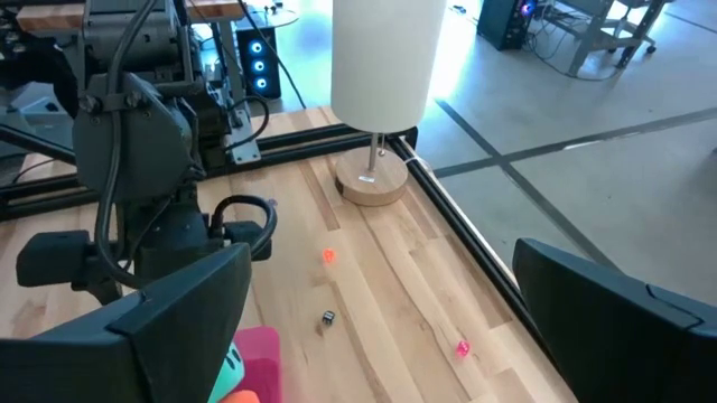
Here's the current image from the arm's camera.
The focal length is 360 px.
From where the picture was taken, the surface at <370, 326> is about 51 cm away.
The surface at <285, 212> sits 66 cm from the camera.
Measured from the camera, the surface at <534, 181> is 206 cm away.
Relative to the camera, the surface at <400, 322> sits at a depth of 52 cm.
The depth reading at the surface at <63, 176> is 67 cm.
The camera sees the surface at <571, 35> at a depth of 344 cm.
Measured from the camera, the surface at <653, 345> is 6 cm away.
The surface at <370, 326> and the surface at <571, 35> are 396 cm apart.
